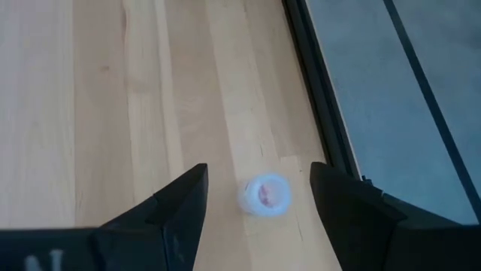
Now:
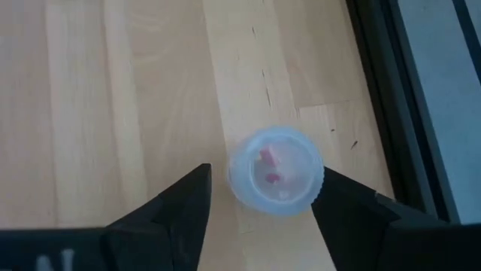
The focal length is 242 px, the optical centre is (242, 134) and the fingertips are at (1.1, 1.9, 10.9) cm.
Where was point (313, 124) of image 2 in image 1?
[288, 167]
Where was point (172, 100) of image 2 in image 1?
[204, 156]
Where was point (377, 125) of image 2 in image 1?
[327, 166]
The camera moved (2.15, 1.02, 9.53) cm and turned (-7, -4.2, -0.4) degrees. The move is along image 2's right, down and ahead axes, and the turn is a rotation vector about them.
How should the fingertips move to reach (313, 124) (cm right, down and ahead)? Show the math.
In image 1: (288, 167)
Lens distortion: small
With the camera's turn undone = (288, 167) rotated by (7, 4.2, 0.4) degrees = (306, 138)
Disparity in y = 138 - 124 = 14 px
Pixels from centre = 138 - 134 = 4 px
Depth = (focal length · move down - pixels from centre · move ahead) / disparity = (242 · 1.02 - 4 · 9.53) / 14 = (246.84 - 38.12) / 14 = 208.72 / 14 = 14.9 cm
Right of the camera = (x - centre x) · depth / focal length = (313 - 242) · 14.9 / 242 = 4.4 cm
Down from the camera = (y - centre y) · depth / focal length = (124 - 134) · 14.9 / 242 = -0.6 cm
Offset = (right, down, depth) - fingertips = (4.4, -0.6, 14.9) - (1.1, 1.9, 10.9) = (3.3, -2.5, 4.0) cm
Would the fingertips close on that exact spot? no
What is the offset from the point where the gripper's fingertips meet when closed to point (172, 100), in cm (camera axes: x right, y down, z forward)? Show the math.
In image 1: (204, 156)
Lens distortion: small
With the camera's turn undone = (204, 156) rotated by (7, 4.2, 0.4) degrees = (222, 126)
Disparity in x = 222 - 172 = 50 px
Pixels from centre = 222 - 242 = -20 px
Depth = (focal length · move right - pixels from centre · move ahead) / disparity = (242 · 2.15 - (-20) · 9.53) / 50 = (520.3 - (-190.6)) / 50 = 710.9 / 50 = 14.2 cm
Right of the camera = (x - centre x) · depth / focal length = (172 - 242) · 14.2 / 242 = -4.1 cm
Down from the camera = (y - centre y) · depth / focal length = (100 - 134) · 14.2 / 242 = -2.0 cm
Offset = (right, down, depth) - fingertips = (-4.1, -2.0, 14.2) - (1.1, 1.9, 10.9) = (-5.2, -3.9, 3.3) cm
Would the fingertips close on that exact spot? no
